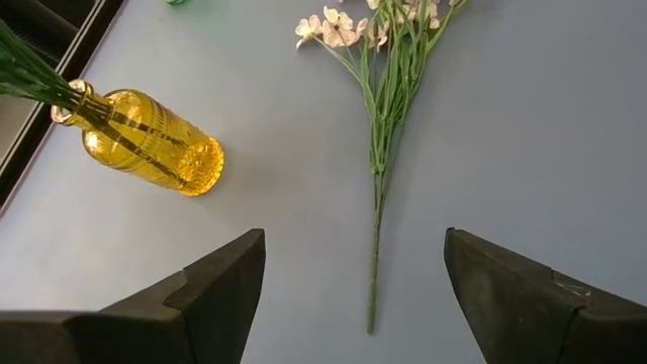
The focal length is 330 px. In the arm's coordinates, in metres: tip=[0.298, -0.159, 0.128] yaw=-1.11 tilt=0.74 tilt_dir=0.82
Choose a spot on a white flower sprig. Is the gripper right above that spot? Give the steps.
White flower sprig: pixel (379, 152)
Where the gripper would land: (399, 271)
Offset right in the image: about -0.007 m
Offset up in the image: about 0.089 m
Image right, in the arm's axes = (cos(yaw), sin(yaw)) = (cos(-1.11), sin(-1.11)) = (0.445, -0.896)
Image up, in the arm's axes = (-sin(yaw), cos(yaw)) = (0.896, 0.445)
Move = offset right * image right + offset up * image up = -0.007 * (0.445, -0.896) + 0.089 * (0.896, 0.445) = (0.077, 0.046) m
Goal = tip + move = (0.298, -0.159) + (0.077, 0.046) = (0.375, -0.113) m
Length of the move = sqrt(0.077^2 + 0.046^2) = 0.090 m
Lined up (within 0.02 m)? 0.090 >= 0.02, so no
